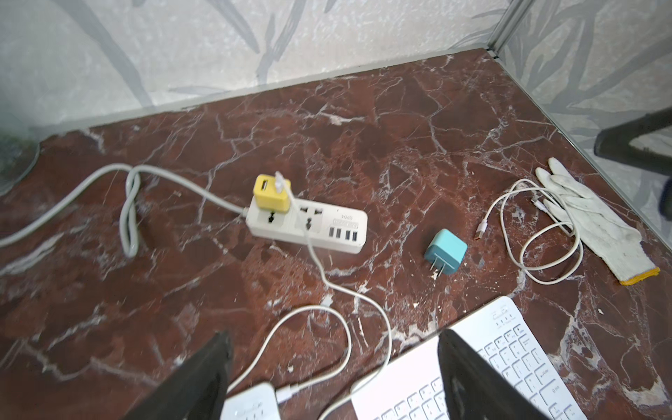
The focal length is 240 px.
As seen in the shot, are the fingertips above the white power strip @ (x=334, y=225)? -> No
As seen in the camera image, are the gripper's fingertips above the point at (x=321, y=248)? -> No
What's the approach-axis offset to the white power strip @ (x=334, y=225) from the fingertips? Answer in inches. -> Approx. 8 inches
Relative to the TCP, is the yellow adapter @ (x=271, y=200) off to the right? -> No
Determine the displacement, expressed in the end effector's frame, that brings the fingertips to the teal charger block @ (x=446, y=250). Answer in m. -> Right: 0.15 metres, down: 0.10 metres, forward: 0.20 metres
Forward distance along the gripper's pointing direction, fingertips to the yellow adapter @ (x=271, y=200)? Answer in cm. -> Approx. 19 centimetres
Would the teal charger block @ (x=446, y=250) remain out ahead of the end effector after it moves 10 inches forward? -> No
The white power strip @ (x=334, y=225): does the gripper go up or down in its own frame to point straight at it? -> Down
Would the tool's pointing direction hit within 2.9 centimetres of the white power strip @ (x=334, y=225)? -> No
